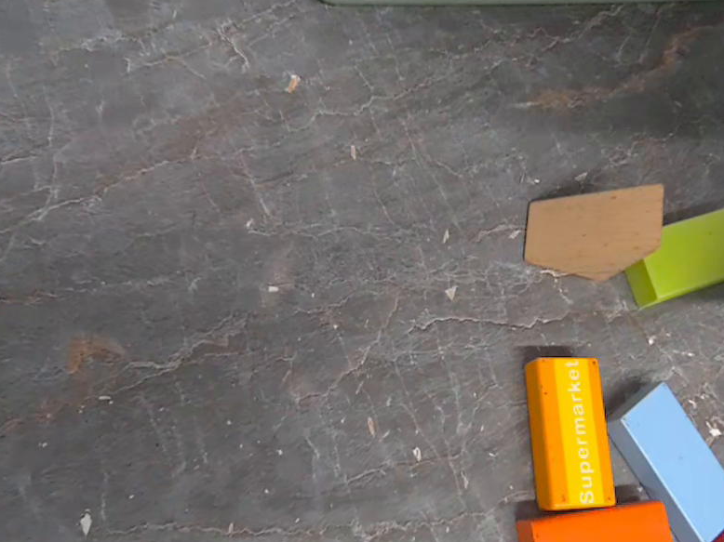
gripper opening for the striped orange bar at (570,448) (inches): 1.2
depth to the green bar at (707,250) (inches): 11.2
